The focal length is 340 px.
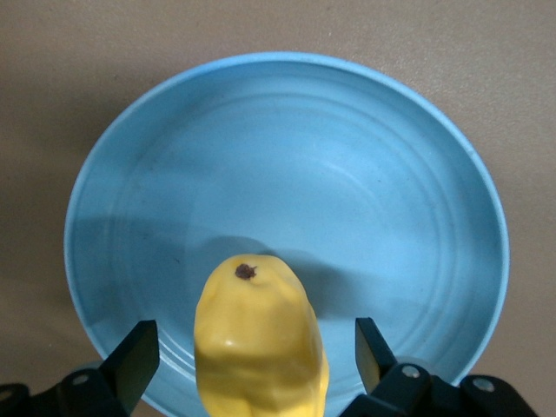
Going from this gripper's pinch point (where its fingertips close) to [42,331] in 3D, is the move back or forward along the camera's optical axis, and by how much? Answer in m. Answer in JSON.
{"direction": "forward", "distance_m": 0.029}

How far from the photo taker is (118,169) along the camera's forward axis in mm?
146

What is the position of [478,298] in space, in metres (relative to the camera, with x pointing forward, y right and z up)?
(0.148, 0.088, -0.039)

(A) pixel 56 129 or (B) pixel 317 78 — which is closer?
(B) pixel 317 78

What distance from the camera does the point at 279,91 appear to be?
5.43 inches

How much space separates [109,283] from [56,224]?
0.043 metres

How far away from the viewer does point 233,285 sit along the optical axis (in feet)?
0.413

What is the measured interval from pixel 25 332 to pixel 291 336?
171 millimetres

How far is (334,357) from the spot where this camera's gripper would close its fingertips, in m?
0.045

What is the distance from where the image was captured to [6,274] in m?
0.183

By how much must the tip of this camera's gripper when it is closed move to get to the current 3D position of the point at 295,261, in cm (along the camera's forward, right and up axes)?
(0.0, 1.8, 3.4)

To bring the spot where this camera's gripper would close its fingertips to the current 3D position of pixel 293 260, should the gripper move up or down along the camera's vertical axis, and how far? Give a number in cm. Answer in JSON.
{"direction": "up", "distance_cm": 3.5}

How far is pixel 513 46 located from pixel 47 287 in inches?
10.02

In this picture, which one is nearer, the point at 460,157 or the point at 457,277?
the point at 460,157

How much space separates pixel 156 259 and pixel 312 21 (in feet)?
0.428

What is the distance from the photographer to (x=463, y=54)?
0.454 ft

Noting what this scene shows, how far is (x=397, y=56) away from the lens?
0.461ft

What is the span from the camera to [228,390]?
0.398 feet

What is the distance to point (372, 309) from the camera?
6.61 inches

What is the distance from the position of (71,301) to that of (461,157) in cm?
20.8

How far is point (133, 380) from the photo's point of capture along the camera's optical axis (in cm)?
12.4

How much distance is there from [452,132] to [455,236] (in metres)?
0.050

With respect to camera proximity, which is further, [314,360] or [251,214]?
[251,214]

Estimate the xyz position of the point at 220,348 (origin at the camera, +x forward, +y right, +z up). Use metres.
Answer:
(0.119, -0.021, -0.049)

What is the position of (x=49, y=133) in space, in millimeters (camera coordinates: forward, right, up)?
(159, -111, 37)
